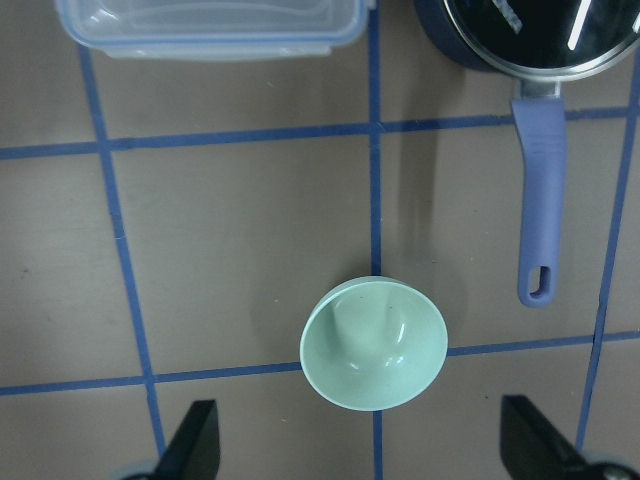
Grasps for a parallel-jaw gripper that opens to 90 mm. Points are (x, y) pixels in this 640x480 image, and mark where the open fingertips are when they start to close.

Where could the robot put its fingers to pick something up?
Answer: [[291, 376], [351, 340]]

